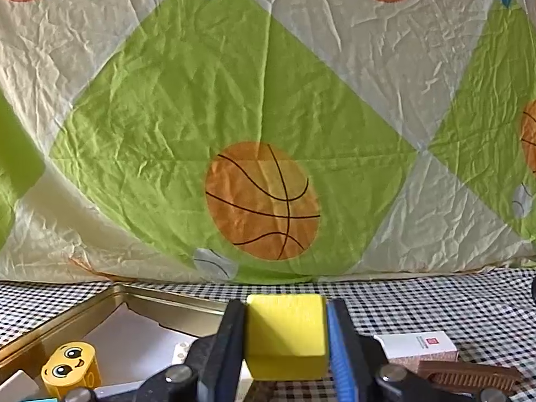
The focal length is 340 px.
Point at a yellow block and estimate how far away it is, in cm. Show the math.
Location: (286, 335)
Endpoints: (245, 337), (327, 337)
Apparent size = 327 - 245 = 82 px
True size ≈ 2.7 cm
Distance from the camera = focal length * true size / apparent size = 340 * 2.7 / 82 = 11.2 cm
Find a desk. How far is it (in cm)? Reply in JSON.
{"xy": [488, 316], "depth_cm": 38.6}
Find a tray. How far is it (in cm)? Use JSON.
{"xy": [20, 344], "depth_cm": 20.4}
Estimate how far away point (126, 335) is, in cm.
30.7
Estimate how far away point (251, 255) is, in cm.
46.0
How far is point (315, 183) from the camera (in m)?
0.452
